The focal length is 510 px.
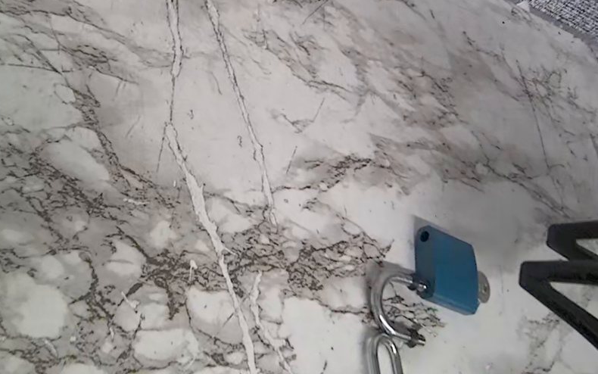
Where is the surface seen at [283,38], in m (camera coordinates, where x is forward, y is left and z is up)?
(0.358, 0.012, 0.099)

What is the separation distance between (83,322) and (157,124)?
106 millimetres

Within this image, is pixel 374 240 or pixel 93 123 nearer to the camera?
pixel 93 123

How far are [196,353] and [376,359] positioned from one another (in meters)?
0.112

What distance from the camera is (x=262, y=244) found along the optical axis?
29.7 cm

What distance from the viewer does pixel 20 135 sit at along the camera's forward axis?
22.4cm

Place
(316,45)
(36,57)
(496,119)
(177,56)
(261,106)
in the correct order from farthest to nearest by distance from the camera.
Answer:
(496,119) > (316,45) > (261,106) > (177,56) > (36,57)

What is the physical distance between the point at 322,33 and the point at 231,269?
19.1 cm

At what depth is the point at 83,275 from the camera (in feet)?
0.747

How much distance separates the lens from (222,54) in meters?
0.319

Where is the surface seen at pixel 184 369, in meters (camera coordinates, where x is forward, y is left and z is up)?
(0.248, 0.057, -0.081)

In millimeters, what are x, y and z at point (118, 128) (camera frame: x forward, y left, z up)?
(259, 97, 29)

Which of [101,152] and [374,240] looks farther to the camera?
[374,240]

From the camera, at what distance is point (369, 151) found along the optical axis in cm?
37.6

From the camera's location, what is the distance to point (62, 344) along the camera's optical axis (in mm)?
215

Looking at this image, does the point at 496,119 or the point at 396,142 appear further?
the point at 496,119

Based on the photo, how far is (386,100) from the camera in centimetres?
40.6

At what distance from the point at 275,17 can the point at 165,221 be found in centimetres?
17.1

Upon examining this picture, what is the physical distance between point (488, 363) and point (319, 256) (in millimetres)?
142

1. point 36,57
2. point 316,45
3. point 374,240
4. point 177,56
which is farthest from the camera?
point 316,45

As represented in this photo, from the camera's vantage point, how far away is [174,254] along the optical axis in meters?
0.260

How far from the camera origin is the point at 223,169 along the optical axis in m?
0.294

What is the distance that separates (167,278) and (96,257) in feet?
0.125
